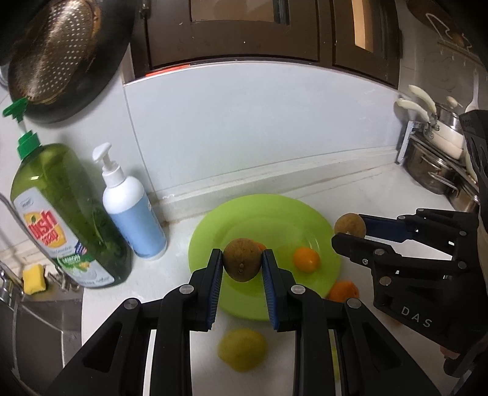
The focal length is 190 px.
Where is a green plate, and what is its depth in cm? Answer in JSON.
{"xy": [278, 221], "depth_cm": 30.6}
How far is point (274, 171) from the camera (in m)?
0.35
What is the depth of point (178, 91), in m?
0.21
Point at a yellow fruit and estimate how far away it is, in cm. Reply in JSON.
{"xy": [243, 348], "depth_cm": 13.6}
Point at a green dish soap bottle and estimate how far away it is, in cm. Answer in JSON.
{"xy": [92, 248], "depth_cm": 17.3}
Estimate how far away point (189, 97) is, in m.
0.22
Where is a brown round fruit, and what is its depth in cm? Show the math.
Location: (241, 253)
Endpoints: (223, 260), (260, 260)
Size in the image = 260 − 223 = 37 px
Real size ≈ 2.3 cm
Distance from the camera = focal length × real size / size in the image = 190 × 2.3 / 37 = 11.8 cm
